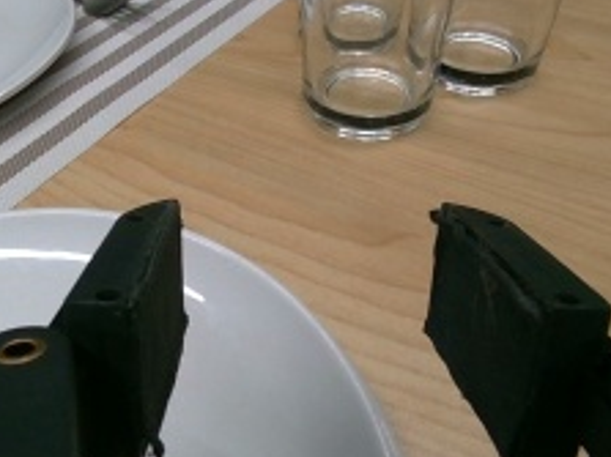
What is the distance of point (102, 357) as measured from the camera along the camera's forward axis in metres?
0.072

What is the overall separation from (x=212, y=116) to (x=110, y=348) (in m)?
0.207

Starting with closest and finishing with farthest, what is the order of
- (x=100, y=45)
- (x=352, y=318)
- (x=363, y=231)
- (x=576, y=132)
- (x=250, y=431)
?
(x=250, y=431) < (x=352, y=318) < (x=363, y=231) < (x=576, y=132) < (x=100, y=45)

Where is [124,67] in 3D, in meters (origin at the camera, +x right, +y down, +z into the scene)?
(-0.093, -0.083, 0.299)

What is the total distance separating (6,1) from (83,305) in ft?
1.093

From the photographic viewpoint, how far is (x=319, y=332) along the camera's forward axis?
156 mm

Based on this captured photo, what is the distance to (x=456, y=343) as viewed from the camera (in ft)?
0.311

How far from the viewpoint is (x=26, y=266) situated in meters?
0.182

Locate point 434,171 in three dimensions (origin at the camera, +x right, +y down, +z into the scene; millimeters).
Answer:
(51, -23, 241)

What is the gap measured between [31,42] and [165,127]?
10.2 centimetres

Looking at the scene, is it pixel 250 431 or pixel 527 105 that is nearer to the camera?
pixel 250 431

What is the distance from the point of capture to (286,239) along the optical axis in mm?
214

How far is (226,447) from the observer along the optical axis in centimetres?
15.1

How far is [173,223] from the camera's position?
9.9cm

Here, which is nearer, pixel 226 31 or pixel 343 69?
pixel 343 69

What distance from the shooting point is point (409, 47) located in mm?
226

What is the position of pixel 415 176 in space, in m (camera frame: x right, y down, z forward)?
(0.043, -0.020, 0.239)

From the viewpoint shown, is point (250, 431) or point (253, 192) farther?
point (253, 192)

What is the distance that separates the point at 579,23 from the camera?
1.084 ft

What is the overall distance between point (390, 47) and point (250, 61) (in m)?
0.099

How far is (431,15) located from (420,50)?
0.014 metres

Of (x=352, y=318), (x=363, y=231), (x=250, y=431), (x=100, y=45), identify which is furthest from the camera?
(x=100, y=45)
